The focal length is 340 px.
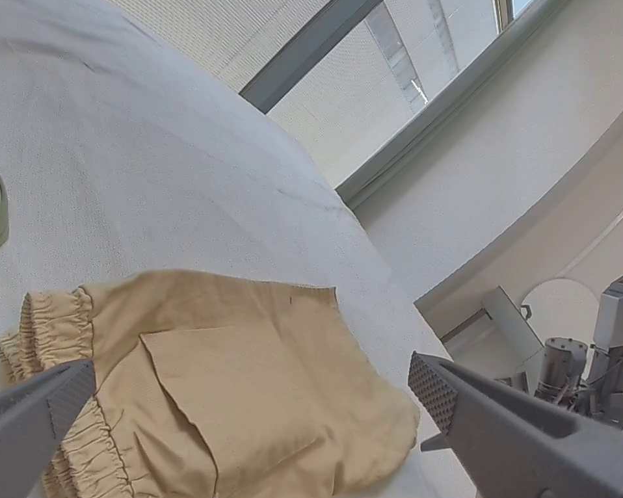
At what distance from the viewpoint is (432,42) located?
169.1cm

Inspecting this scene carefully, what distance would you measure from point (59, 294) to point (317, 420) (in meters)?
0.24

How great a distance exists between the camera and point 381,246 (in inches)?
84.78

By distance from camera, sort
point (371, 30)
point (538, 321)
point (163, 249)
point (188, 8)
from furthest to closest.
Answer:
point (538, 321), point (371, 30), point (188, 8), point (163, 249)

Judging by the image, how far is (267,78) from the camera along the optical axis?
4.490 ft

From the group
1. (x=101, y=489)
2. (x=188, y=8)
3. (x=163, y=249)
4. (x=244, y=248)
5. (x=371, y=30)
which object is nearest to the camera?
(x=101, y=489)

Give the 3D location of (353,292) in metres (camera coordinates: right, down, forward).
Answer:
(0.088, 0.092, 0.718)

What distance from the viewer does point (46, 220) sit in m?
0.20

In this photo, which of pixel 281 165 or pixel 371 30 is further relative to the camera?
pixel 371 30

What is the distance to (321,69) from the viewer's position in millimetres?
1469

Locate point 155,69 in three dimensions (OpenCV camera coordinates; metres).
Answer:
(-0.346, -0.406, 0.637)

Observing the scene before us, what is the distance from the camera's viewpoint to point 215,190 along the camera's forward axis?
0.50m

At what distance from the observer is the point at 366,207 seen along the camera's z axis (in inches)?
86.26

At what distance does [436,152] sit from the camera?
6.690ft

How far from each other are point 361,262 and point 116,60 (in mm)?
788

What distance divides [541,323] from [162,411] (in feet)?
9.31

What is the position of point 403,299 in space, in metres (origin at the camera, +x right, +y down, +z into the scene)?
(0.301, 0.167, 1.114)

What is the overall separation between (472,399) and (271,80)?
1.52m

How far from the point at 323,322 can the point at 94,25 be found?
725mm

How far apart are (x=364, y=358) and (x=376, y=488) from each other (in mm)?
206

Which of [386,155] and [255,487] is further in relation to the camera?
[386,155]

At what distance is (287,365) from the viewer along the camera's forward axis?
12.49 inches

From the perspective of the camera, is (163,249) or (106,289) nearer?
(106,289)
